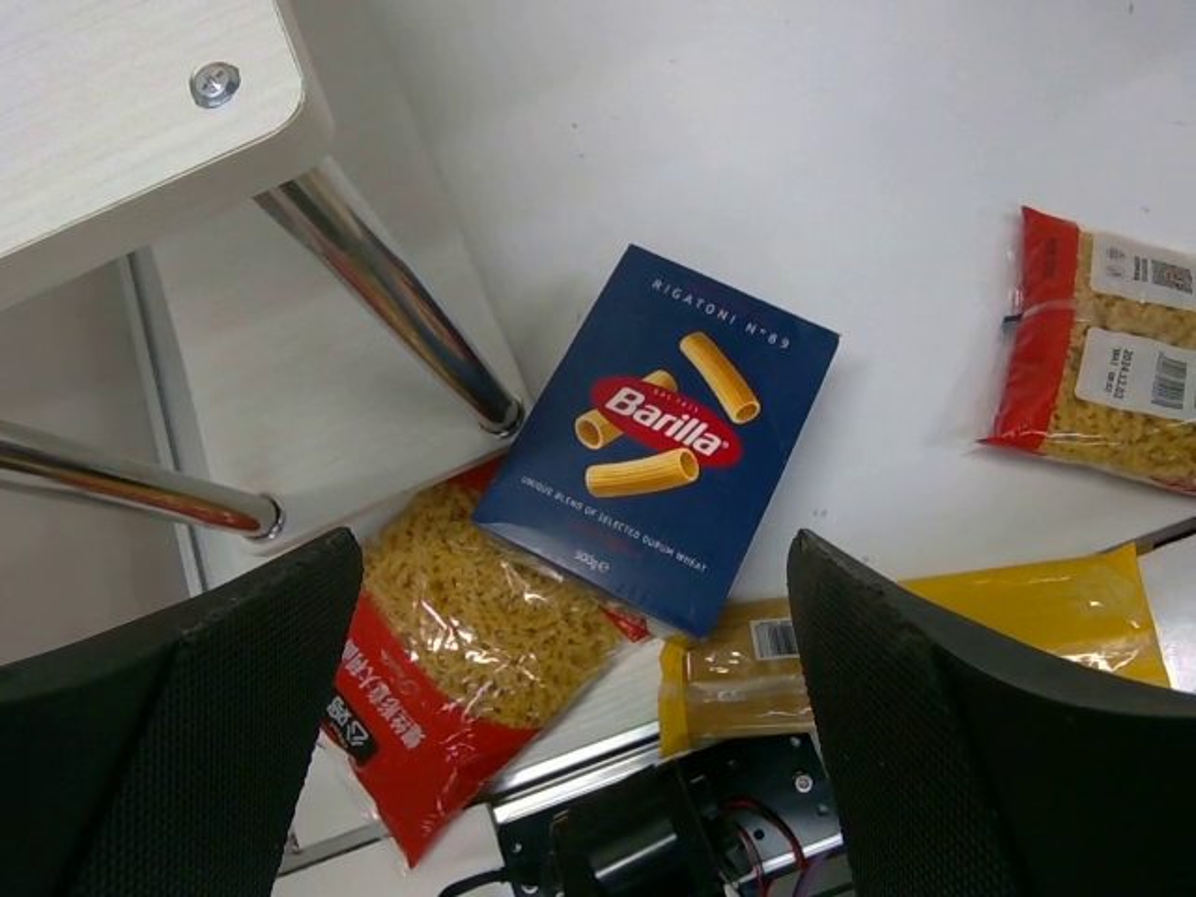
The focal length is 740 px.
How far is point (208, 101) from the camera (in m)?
0.163
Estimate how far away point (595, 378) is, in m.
0.412
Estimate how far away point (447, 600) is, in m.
0.446
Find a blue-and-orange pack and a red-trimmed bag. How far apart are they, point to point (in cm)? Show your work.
Blue-and-orange pack: at (638, 477), depth ≈ 39.3 cm
Red-trimmed bag: at (1097, 393), depth ≈ 41.9 cm
Difference in the image plane ≈ 27.1 cm
Depth difference = 41.9 − 39.3 = 2.6 cm
Straight-line distance = √(difference in the image plane² + depth difference²) = √(27.1² + 2.6²) = 27.2 cm
